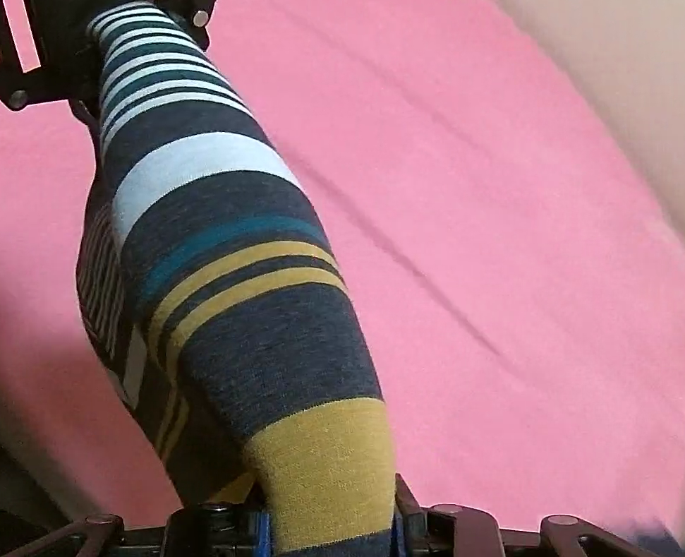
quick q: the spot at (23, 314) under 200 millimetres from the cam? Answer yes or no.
No
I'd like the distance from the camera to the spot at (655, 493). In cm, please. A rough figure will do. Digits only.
85
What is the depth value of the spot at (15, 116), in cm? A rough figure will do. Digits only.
54
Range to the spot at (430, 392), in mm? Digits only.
665
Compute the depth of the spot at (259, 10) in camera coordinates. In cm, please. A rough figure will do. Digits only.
83
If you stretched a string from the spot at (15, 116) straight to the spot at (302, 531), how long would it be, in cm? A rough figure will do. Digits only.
64
